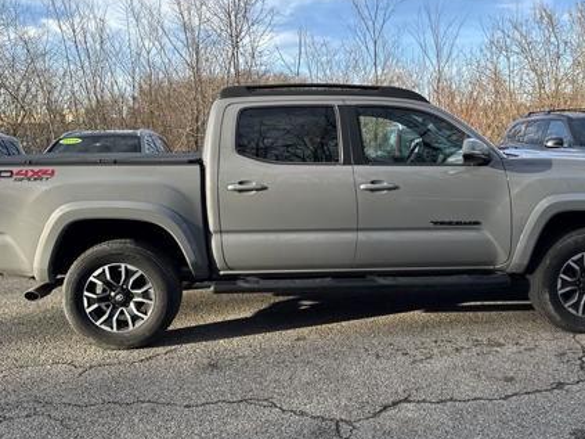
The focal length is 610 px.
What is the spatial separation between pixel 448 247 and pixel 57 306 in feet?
12.5

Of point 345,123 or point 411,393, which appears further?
point 345,123

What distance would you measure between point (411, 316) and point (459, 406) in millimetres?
1797

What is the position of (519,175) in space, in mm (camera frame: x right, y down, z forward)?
(1833, -358, 4843)

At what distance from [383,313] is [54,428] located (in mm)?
2968

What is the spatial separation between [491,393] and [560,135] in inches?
282

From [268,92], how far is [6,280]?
14.0 ft

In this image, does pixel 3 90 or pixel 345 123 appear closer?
pixel 345 123

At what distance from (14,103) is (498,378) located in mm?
17549

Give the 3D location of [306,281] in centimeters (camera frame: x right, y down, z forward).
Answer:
(12, 50, 494)

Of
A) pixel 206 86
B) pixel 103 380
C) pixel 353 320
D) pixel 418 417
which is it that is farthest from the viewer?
pixel 206 86

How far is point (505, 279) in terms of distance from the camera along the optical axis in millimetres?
4950

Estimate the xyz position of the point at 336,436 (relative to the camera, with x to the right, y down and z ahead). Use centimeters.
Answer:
(25, 121, 343)

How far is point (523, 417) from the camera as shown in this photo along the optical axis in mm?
3537

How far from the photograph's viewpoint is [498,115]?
18.4m

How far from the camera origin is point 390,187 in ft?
15.7

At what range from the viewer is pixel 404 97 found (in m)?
5.02

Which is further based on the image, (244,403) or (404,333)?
(404,333)

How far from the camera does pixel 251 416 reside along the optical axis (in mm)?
3728

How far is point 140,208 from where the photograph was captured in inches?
187

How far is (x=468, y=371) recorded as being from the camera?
4.24 m

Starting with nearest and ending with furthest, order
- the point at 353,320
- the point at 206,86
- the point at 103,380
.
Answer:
the point at 103,380 → the point at 353,320 → the point at 206,86

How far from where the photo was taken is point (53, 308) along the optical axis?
241 inches
